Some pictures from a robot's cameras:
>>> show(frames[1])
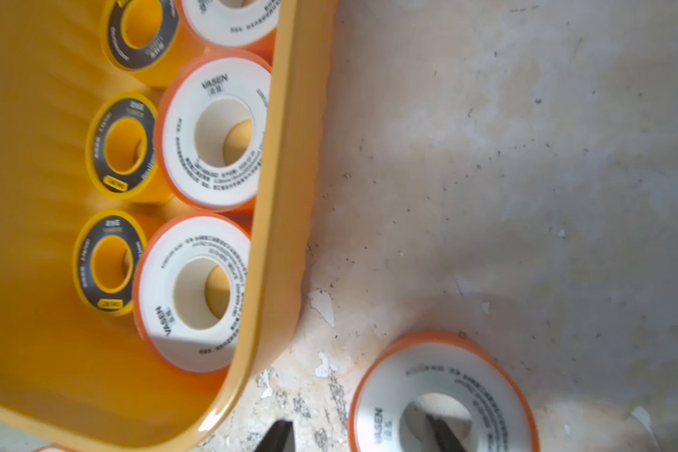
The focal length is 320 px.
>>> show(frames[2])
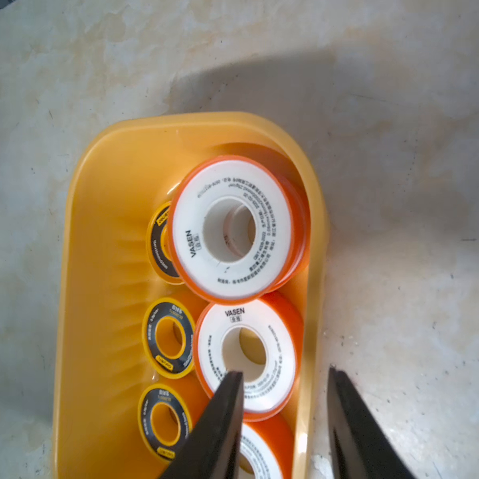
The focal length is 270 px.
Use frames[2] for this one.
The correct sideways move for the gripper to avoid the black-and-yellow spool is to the right.
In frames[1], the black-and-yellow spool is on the left.
